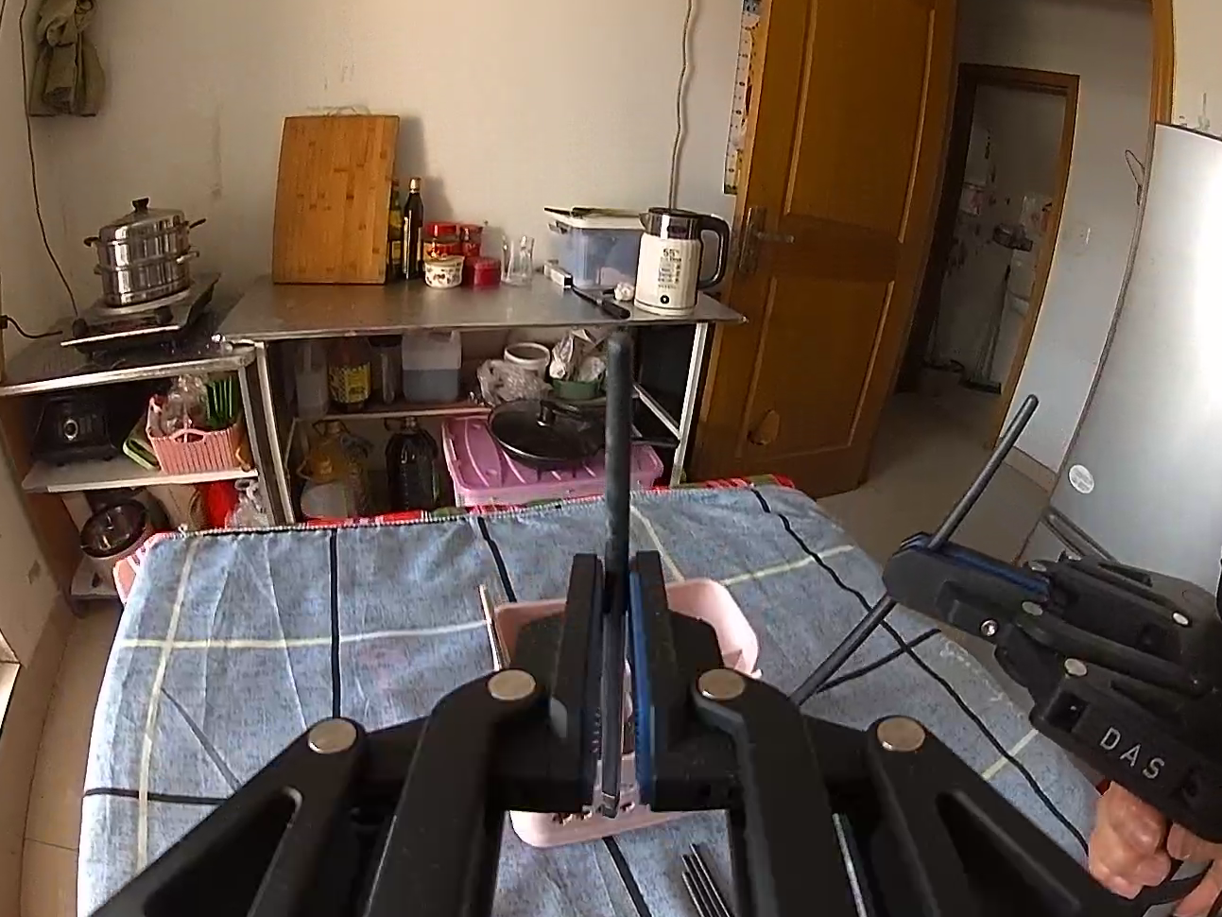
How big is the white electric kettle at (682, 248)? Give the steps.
True size ≈ 23.5 cm
Edge pixels: (679, 311), (685, 210)
Apparent size = √((685 − 679)² + (311 − 210)²) = 101 px
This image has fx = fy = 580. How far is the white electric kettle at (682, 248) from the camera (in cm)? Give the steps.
Depth = focal length × true size ÷ apparent size = 580 × 23.5 ÷ 101 = 135.0 cm
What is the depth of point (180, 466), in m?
1.001
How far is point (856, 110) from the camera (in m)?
1.360
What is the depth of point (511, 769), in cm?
6.7
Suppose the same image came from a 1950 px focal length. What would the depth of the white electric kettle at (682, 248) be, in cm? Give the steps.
Depth = focal length × true size ÷ apparent size = 1950 × 23.5 ÷ 101 = 453.7 cm
